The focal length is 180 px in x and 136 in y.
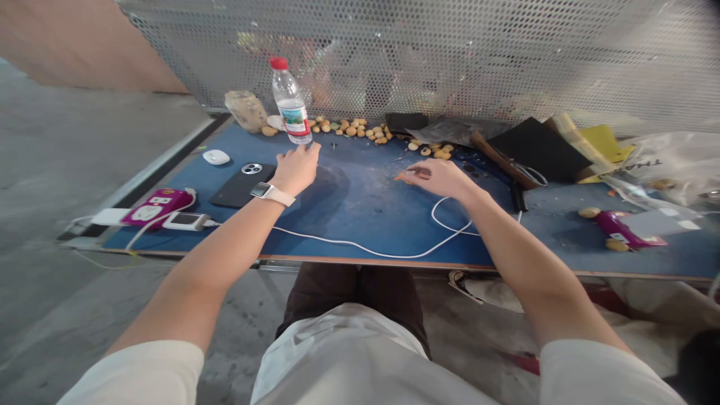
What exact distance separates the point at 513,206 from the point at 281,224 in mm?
516

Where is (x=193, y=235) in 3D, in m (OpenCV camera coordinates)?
(-0.298, 0.074, 0.319)

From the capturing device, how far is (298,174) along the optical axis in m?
0.315

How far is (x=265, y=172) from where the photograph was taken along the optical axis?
41.7cm

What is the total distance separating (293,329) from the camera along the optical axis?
1.394ft

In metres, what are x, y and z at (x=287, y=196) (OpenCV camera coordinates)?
(-0.118, -0.018, 0.299)

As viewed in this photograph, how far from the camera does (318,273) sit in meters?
0.520

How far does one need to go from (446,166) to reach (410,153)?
0.197 m

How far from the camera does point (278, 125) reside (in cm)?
52.0

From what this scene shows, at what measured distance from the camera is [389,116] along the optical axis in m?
0.545

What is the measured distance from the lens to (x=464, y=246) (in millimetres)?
331

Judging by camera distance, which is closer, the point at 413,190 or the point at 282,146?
the point at 413,190

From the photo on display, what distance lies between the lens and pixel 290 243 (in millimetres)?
318

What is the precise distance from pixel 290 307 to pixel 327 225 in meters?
0.362

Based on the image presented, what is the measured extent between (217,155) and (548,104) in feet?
3.552

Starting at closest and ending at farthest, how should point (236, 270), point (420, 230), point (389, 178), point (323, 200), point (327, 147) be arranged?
point (236, 270) < point (420, 230) < point (323, 200) < point (389, 178) < point (327, 147)

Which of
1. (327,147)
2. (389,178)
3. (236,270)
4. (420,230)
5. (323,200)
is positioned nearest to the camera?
(236,270)

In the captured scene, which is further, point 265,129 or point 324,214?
point 265,129

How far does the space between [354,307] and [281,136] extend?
26.34 inches

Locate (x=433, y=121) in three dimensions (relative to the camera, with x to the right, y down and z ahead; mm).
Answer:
(229, -332, 525)

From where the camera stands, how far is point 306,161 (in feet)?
1.093

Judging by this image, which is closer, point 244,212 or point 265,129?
point 244,212

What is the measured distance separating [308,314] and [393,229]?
1.236ft
